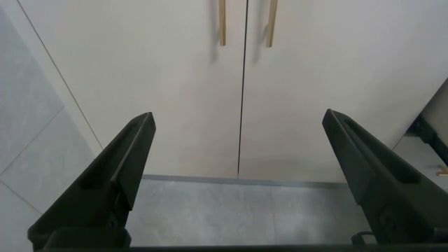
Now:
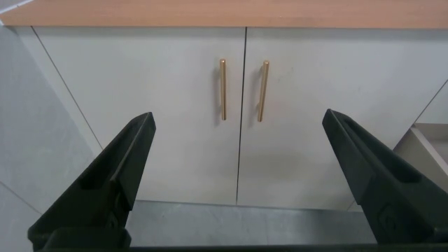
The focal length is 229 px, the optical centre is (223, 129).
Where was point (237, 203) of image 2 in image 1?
[239, 176]
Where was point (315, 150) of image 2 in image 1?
[335, 99]
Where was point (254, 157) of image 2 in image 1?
[260, 110]
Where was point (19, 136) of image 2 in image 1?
out of view
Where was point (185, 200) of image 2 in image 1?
[179, 172]
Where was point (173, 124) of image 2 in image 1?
[160, 60]
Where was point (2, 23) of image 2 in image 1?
out of view
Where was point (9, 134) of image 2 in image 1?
out of view
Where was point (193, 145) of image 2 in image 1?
[186, 91]
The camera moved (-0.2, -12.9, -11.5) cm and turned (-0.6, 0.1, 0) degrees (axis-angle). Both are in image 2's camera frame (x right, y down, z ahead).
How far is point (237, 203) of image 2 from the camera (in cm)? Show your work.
Match in image 1: (239, 176)
Lens distortion: small
Corrected for the turn = (239, 176) rotated by (0.6, -0.1, 0) degrees = (239, 174)
Shift in y = 174 - 203 = -29 px
Pixels from centre = 174 - 129 = 45 px
Depth = (focal length * move down - pixels from centre * move ahead) / shift = (229 * (-12.9) - 45 * (-11.5)) / (-29) = (-2954.1 - (-517.5)) / (-29) = -2436.6 / (-29) = 84.0 cm
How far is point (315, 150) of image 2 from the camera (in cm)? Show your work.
Match in image 1: (335, 99)
Lens distortion: small
Corrected for the turn = (335, 99) rotated by (0.6, -0.1, 0) degrees = (335, 97)
Shift in y = 97 - 150 = -53 px
Pixels from centre = 97 - 129 = -32 px
Depth = (focal length * move down - pixels from centre * move ahead) / shift = (229 * (-12.9) - (-32) * (-11.5)) / (-53) = (-2954.1 - 368) / (-53) = -3322.1 / (-53) = 62.7 cm
